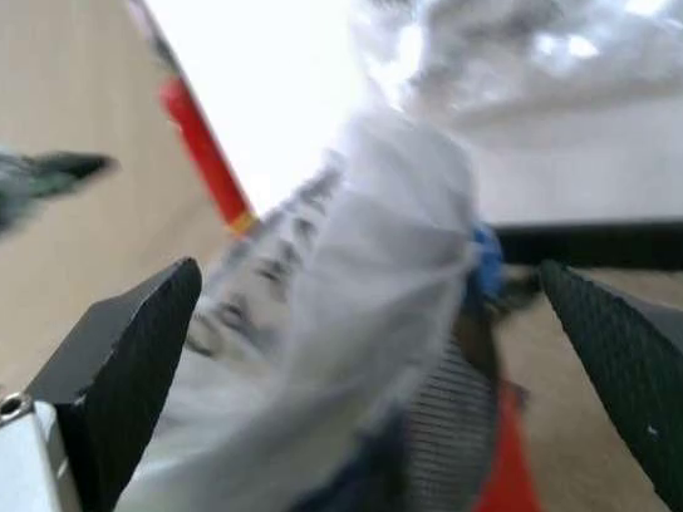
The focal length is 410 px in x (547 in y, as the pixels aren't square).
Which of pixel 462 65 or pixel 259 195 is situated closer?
pixel 462 65

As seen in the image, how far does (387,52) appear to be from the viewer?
48.6cm

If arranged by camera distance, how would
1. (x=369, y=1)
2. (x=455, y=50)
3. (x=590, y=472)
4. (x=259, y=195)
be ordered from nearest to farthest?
(x=590, y=472) < (x=455, y=50) < (x=369, y=1) < (x=259, y=195)

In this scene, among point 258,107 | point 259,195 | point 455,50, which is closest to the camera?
point 455,50

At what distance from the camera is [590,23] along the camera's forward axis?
0.306 meters

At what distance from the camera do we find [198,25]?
2.639ft

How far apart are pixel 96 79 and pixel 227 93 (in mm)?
684

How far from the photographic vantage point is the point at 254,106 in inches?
32.17

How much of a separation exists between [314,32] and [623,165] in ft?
1.377

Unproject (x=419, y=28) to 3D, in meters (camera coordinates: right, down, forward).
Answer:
(0.082, -0.180, 0.435)

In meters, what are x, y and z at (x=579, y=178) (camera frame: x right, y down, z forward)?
(0.264, -0.064, 0.461)

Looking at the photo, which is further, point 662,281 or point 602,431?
point 662,281

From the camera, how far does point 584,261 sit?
1.643ft

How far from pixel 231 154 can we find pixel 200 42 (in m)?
0.219

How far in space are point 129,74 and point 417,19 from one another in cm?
119.3

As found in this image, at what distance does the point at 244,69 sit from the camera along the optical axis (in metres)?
0.776

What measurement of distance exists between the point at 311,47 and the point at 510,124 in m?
0.318

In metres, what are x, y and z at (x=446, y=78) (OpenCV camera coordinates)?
(0.111, -0.141, 0.439)

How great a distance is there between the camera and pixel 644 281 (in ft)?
1.461

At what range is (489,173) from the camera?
0.532 meters

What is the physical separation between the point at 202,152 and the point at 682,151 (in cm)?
98.1

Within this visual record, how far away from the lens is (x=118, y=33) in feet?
4.185

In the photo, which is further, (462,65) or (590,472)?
(462,65)
